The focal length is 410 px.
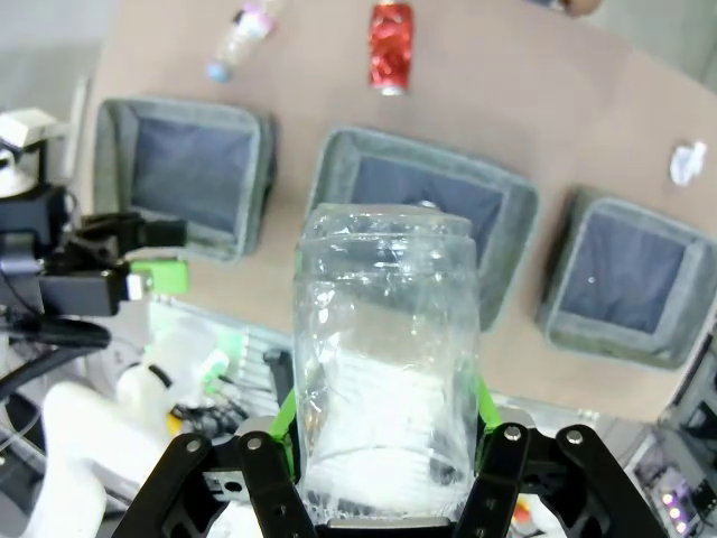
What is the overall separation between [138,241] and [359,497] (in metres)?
0.29

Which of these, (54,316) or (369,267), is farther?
(54,316)

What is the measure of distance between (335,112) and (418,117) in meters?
0.12

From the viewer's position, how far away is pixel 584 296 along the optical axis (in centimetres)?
57.3

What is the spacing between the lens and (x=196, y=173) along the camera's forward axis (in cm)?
60.5

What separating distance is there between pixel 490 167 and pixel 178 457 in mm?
466

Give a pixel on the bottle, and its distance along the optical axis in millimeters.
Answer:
[385, 359], 112 millimeters

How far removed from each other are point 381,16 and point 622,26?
4.251 feet

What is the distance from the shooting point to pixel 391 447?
0.356 ft

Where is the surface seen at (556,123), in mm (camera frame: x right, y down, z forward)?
(282, -219, 508)

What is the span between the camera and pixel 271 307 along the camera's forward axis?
66.9cm

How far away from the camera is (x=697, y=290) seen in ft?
1.67

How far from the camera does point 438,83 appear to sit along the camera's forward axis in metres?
0.52

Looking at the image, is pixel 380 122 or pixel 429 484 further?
pixel 380 122

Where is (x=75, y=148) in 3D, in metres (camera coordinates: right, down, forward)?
(-1.304, -0.605, 1.534)

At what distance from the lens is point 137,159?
2.003ft

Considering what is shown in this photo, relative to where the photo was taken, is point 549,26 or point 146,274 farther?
point 549,26

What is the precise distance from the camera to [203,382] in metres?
0.82
